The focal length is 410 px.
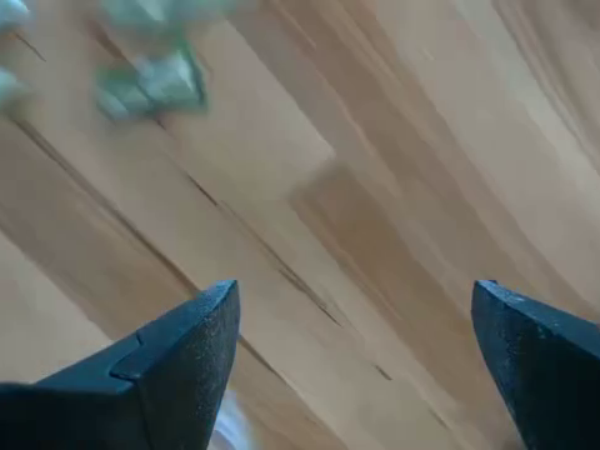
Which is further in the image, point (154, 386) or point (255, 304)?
point (255, 304)

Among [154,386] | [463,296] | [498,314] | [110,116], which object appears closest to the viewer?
[154,386]

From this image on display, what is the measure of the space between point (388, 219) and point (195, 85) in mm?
106

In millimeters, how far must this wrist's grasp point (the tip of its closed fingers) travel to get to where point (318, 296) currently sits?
87

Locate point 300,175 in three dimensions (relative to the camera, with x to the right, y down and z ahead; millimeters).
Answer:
(1, -23, 187)

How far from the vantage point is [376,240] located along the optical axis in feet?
0.634

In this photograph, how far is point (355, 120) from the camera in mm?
187

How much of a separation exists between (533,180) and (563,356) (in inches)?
6.04

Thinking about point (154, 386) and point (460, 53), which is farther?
point (460, 53)

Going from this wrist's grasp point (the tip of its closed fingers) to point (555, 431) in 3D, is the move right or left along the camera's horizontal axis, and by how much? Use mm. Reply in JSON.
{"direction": "right", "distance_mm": 31}

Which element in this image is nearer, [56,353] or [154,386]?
[154,386]

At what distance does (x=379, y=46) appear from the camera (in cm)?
18.4

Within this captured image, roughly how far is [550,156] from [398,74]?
8.9 cm

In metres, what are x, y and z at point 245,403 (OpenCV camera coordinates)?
(-0.026, 0.085, 0.196)

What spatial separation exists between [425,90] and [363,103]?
31 millimetres

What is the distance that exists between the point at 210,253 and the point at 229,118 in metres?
0.061

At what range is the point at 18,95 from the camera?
17.3cm

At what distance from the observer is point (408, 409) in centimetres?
20.4

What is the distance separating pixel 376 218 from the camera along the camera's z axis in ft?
0.632

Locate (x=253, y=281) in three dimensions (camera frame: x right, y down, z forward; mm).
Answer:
(-21, 26, 190)

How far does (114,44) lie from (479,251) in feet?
0.630

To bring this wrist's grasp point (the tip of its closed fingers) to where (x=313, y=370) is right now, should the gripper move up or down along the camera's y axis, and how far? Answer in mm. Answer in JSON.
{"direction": "down", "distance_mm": 52}

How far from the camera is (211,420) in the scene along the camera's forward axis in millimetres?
89

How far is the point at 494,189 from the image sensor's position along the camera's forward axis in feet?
0.644

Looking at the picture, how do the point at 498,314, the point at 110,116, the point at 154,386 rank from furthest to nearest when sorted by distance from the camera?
1. the point at 110,116
2. the point at 498,314
3. the point at 154,386

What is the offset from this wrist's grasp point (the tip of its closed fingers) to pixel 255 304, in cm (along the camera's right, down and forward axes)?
(-3.7, 1.8, 8.3)

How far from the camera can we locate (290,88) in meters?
0.183
